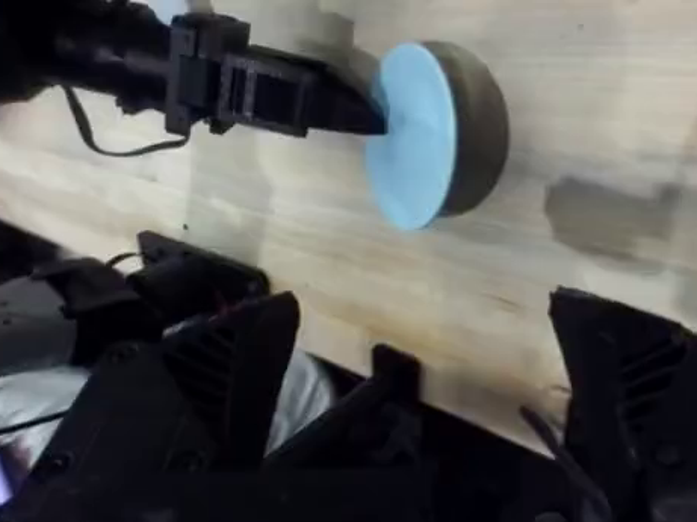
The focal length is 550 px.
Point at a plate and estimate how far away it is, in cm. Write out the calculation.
Position in the image: (412, 138)
Edge pixels: (412, 43), (412, 229)
Size in pixels = 229 - 43 = 186 px
True size ≈ 11.2 cm
Depth = focal length · true size / size in pixels = 550 · 11.2 / 186 = 33.1 cm
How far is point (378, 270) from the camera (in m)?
0.44
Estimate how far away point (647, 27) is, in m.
0.28
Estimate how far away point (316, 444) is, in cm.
36.8
